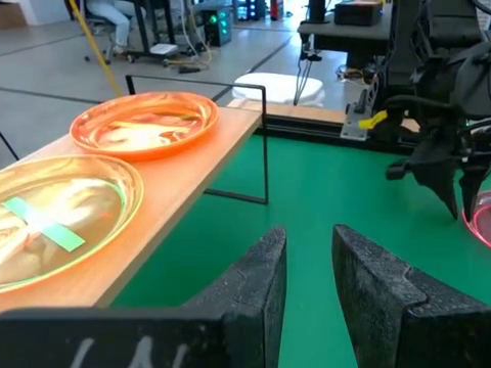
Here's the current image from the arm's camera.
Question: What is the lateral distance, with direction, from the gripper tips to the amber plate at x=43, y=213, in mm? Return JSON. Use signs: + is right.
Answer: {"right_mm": -202}

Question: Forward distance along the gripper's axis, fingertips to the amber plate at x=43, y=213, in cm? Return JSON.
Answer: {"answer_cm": 14.4}

